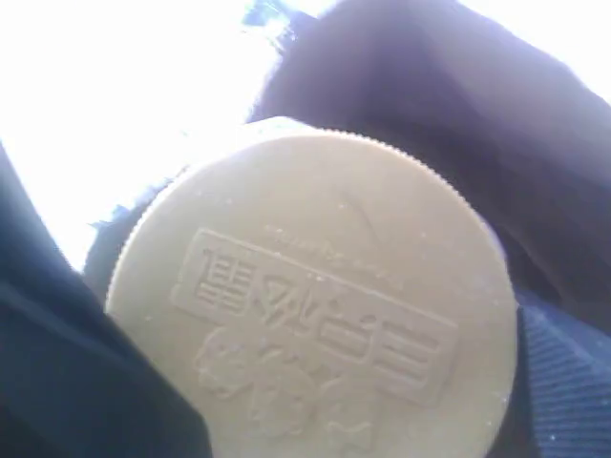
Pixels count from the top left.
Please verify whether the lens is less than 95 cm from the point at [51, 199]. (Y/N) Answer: Y
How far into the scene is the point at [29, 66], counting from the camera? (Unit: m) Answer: 0.468
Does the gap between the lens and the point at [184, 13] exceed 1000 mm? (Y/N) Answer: N
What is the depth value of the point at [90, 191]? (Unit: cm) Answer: 44.0
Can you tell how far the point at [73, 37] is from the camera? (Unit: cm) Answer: 47.6
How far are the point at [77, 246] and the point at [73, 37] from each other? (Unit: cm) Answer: 21.3
